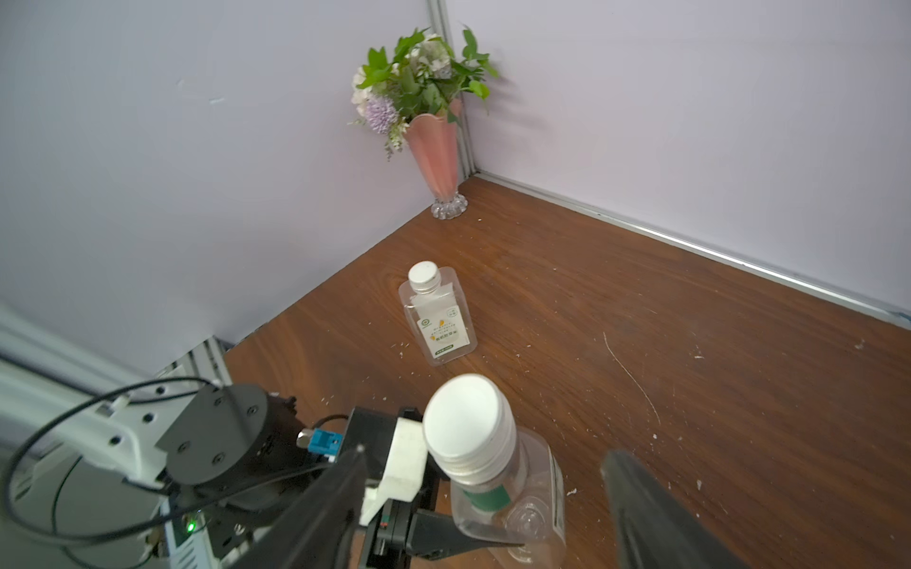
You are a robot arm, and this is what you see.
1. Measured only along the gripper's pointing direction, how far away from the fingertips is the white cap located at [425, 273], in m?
0.31m
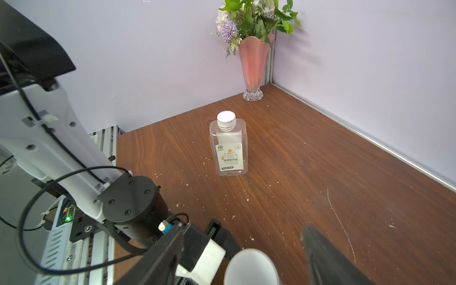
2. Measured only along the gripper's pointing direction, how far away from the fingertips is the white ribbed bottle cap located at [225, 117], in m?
0.26m
